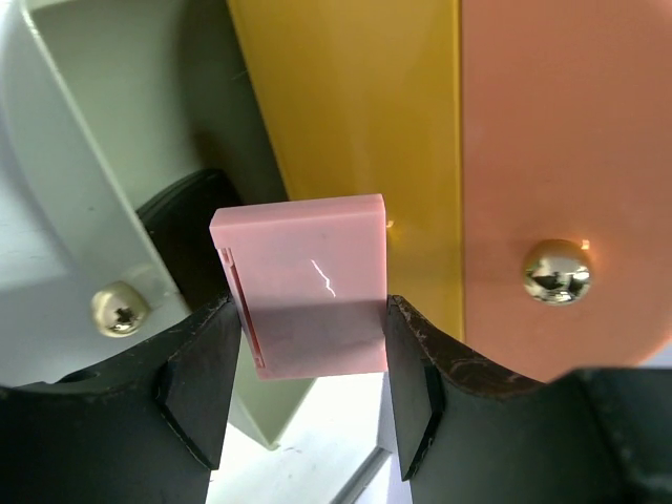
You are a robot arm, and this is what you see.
depth to the pink square at (310,285) ... 13.1 cm
the point at (618,319) distance from viewpoint ... 15.4 cm
the point at (578,320) camera distance ... 16.3 cm
the pink square at (310,285) → the point at (562,362) length ... 12.8 cm
farther from camera (the point at (471,138) vs the point at (562,362)) ... the point at (562,362)
deeper of the point at (513,238) and the point at (380,229) ... the point at (513,238)
